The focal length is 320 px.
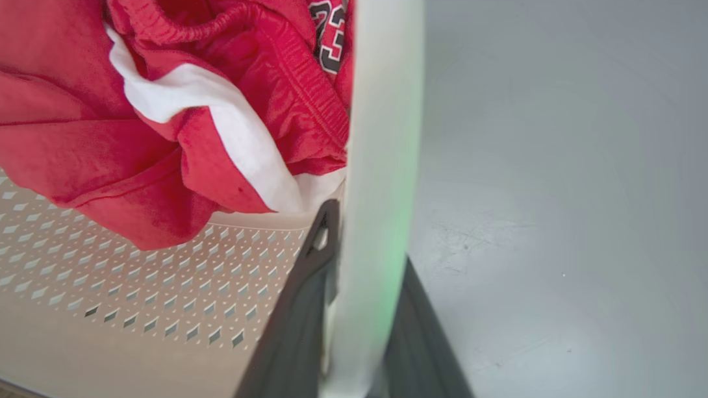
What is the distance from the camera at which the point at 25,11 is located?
158 millimetres

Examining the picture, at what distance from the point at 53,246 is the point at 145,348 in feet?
0.35

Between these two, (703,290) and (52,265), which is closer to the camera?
(52,265)

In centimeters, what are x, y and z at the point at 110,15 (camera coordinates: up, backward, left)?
(10.3, -17.0, 13.7)

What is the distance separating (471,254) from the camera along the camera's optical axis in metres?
0.32

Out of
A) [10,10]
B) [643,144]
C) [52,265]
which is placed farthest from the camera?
[643,144]

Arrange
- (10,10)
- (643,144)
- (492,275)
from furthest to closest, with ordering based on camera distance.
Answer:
(492,275), (643,144), (10,10)

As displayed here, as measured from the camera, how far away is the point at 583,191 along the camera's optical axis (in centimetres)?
28.4

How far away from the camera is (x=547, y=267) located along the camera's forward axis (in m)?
0.31

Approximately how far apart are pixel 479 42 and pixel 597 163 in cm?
14.4

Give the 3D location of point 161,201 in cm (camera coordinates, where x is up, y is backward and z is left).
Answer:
(-0.2, -19.3, 11.8)

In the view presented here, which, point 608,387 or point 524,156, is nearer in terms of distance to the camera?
point 524,156

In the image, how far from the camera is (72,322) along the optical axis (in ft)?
0.61

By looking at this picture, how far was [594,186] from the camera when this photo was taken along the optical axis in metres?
0.28

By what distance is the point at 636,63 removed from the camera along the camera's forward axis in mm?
244

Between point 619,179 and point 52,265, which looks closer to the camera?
point 52,265

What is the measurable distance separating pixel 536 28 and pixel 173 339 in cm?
33.6

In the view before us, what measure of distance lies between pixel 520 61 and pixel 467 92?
4.6 centimetres

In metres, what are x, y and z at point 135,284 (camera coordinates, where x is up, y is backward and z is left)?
(-0.057, -0.212, 0.148)

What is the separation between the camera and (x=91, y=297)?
0.660 ft

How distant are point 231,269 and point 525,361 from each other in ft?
1.08

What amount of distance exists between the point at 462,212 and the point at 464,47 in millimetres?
146

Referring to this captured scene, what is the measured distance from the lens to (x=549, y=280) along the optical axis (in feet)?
1.04
